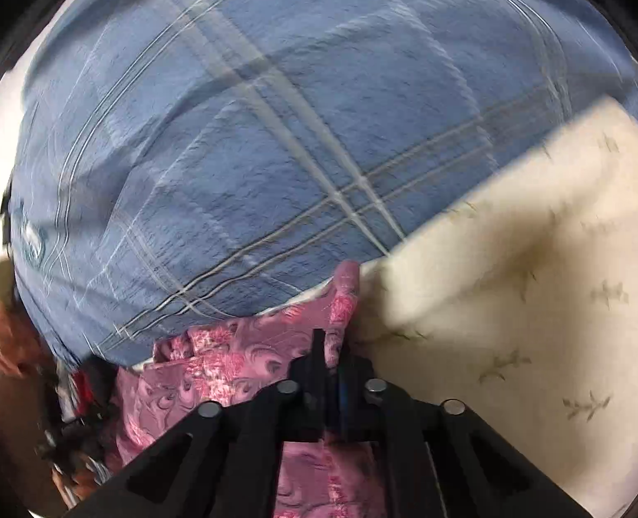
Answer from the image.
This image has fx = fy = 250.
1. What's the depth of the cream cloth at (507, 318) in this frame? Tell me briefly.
About 77 millimetres.
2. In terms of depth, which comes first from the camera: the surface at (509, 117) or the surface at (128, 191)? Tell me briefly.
I'd say the surface at (509, 117).
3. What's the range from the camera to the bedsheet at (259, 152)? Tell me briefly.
Looks like 113 millimetres.
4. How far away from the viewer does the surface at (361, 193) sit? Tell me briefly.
It's 123 millimetres away.
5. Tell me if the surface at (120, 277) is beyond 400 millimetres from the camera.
No
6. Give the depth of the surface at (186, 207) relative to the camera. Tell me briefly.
Estimated at 133 millimetres.
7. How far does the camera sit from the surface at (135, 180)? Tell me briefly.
About 124 millimetres.
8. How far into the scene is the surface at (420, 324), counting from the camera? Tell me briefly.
Roughly 100 millimetres.
